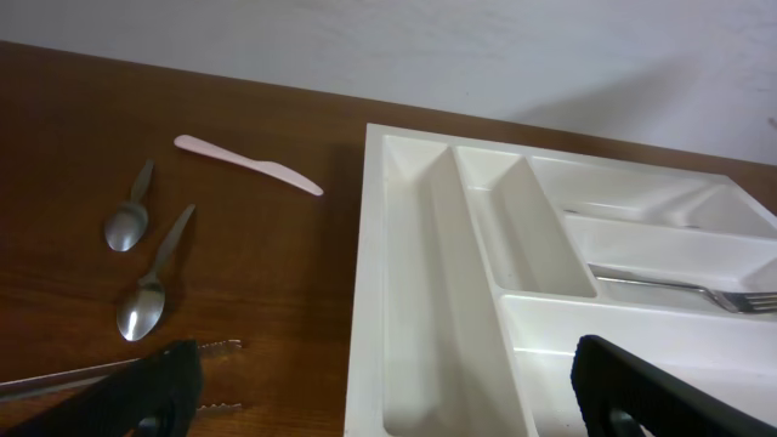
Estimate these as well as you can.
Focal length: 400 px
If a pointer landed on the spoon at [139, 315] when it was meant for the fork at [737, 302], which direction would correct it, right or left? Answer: Right
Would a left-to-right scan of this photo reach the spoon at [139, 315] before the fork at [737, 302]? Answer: Yes
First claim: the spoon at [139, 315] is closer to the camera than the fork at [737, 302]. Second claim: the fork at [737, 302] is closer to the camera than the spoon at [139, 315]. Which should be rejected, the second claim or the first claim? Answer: The second claim
